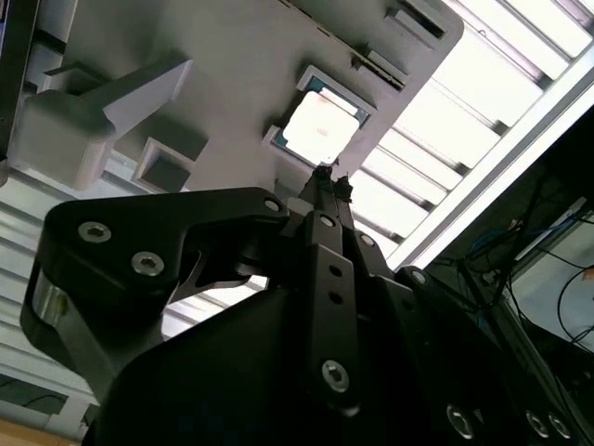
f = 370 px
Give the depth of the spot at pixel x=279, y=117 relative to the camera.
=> 267 millimetres
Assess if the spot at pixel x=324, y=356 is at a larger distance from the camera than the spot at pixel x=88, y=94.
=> no
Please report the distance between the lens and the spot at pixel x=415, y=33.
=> 215 millimetres
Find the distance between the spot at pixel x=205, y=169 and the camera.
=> 291 millimetres
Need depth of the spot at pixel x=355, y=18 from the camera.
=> 232 millimetres
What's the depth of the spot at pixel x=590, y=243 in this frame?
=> 1164 millimetres
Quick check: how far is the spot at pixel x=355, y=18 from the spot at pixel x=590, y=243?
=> 1315 millimetres
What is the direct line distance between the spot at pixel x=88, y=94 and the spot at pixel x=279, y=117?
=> 141 millimetres
